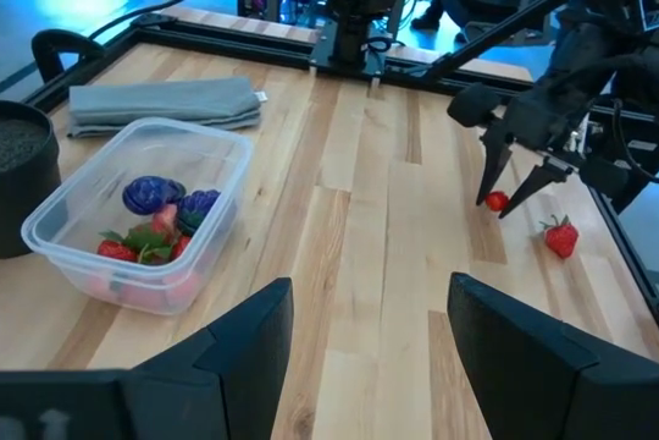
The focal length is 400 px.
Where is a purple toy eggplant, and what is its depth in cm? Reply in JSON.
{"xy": [194, 207], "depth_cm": 35.6}
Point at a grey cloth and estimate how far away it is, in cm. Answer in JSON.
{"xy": [215, 103], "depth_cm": 54.8}
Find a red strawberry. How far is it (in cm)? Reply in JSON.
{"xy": [121, 249], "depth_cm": 33.5}
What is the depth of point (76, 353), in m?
0.30
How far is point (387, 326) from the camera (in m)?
0.35
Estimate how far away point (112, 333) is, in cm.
31.5
